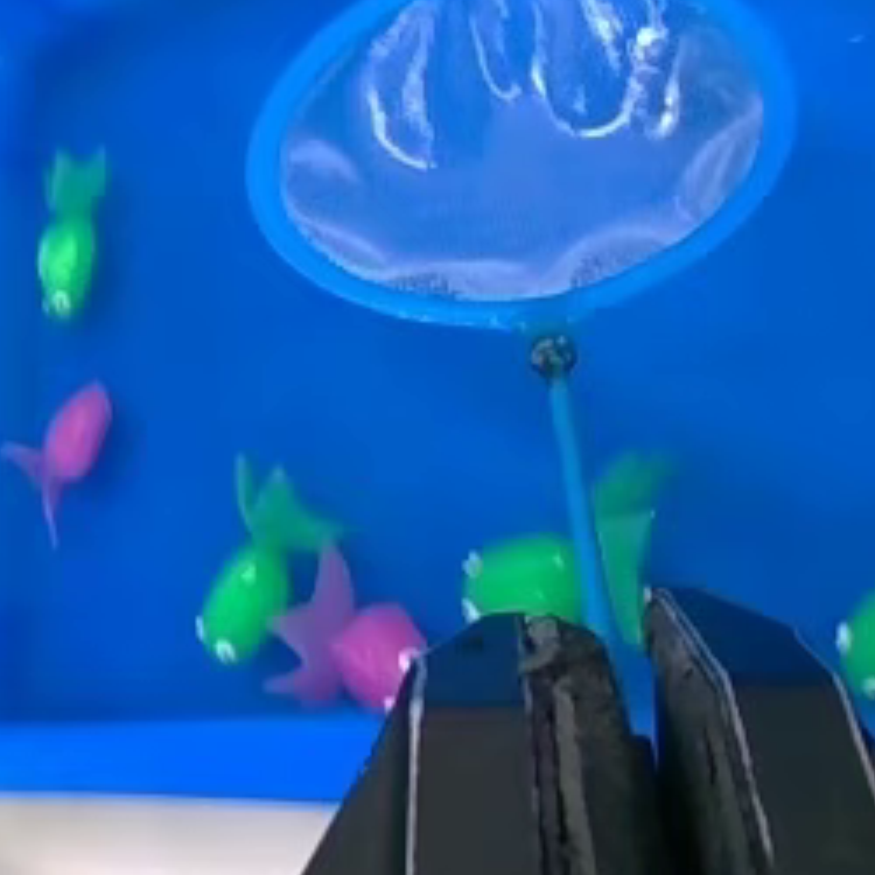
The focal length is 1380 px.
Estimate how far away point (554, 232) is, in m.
0.184
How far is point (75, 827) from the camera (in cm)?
30.2
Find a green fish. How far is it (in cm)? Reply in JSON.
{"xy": [246, 596], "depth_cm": 24.8}
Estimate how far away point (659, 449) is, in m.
0.196
